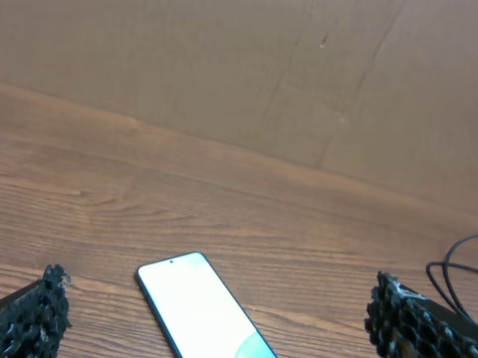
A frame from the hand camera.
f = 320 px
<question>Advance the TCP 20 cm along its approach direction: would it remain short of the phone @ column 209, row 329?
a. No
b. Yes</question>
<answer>a</answer>
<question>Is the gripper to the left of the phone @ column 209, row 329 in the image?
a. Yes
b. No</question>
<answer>b</answer>
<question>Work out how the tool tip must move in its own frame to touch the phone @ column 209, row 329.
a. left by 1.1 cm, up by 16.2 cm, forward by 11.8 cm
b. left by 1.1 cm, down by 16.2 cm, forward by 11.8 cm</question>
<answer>b</answer>
